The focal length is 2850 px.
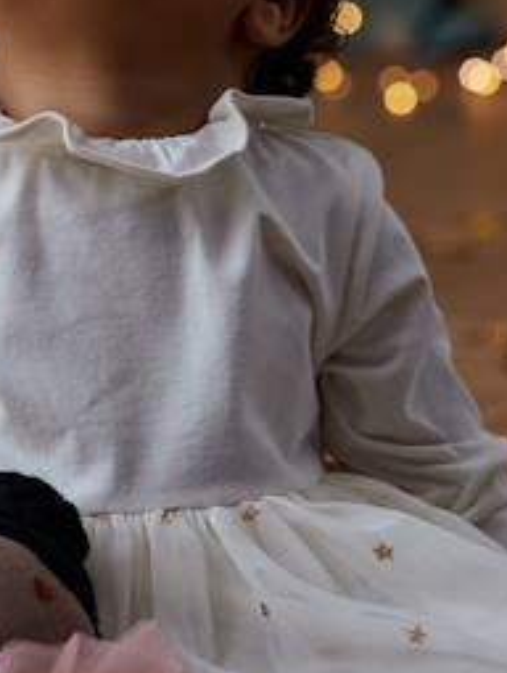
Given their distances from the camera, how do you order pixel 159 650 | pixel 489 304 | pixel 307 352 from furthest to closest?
pixel 489 304
pixel 307 352
pixel 159 650

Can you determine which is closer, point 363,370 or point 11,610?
point 11,610

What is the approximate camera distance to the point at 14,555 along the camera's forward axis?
944 millimetres

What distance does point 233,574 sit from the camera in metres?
1.02

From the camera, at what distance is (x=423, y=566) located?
3.45 ft

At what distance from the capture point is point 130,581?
1006 mm

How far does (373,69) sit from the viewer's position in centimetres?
452

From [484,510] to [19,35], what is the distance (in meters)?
0.27

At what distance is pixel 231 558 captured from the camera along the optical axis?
3.35ft

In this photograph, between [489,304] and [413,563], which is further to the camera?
[489,304]

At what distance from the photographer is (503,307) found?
2.50 metres

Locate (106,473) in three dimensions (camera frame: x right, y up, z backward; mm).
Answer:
(-53, -50, -1029)

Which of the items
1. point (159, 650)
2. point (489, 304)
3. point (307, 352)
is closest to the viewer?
point (159, 650)

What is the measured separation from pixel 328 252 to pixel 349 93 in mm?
3087

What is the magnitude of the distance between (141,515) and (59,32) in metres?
0.19

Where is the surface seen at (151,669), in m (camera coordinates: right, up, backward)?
(-0.03, -0.11, -0.92)

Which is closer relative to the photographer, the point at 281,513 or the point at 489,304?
the point at 281,513

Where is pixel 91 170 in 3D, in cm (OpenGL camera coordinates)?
(-6, 6, -106)

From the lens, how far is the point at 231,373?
1.04 metres

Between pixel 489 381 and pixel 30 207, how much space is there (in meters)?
1.15

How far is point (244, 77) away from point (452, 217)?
6.15ft

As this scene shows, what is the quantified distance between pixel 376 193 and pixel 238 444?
14 cm

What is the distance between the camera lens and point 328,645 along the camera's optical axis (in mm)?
1010
